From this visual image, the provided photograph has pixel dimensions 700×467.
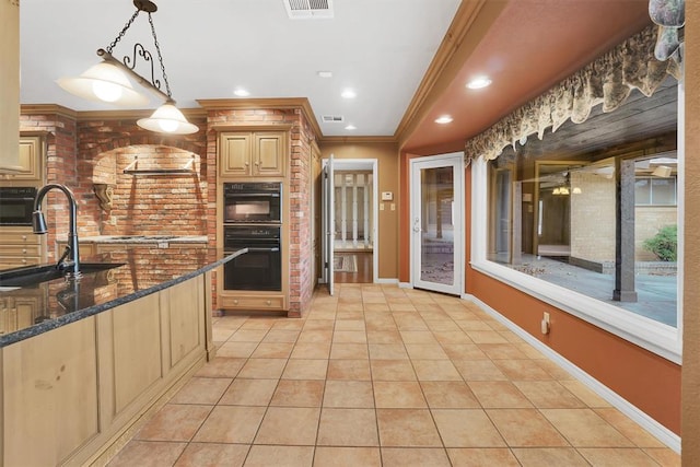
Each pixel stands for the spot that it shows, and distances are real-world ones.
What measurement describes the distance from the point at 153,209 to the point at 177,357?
9.43ft

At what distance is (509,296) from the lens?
11.0 feet

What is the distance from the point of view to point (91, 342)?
1.48 metres

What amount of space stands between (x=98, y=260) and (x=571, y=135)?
378 cm

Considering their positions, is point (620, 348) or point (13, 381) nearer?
point (13, 381)

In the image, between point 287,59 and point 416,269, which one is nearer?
point 287,59

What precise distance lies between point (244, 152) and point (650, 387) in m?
3.80

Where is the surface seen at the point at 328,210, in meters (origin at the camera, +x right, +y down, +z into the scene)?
(-0.32, -0.34, 4.78)

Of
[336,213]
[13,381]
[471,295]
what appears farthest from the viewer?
[336,213]

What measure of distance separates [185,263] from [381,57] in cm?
215

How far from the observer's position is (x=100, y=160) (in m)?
4.19

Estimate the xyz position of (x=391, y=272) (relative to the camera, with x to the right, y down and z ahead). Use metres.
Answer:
(0.69, 0.66, 5.46)

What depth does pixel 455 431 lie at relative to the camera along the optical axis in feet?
5.80

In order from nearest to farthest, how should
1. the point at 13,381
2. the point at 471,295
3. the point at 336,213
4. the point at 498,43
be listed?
1. the point at 13,381
2. the point at 498,43
3. the point at 471,295
4. the point at 336,213

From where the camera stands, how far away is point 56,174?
12.7ft

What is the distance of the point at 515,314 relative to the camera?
10.6ft

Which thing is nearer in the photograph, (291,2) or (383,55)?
(291,2)

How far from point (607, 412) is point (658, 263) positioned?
1084 mm

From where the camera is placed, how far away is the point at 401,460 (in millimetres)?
1554

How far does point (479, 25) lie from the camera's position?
1.89 meters

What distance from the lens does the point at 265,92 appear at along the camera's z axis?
11.1 ft

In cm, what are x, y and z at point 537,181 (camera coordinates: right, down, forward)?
(201, -56, 347)

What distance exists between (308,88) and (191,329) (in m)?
2.48
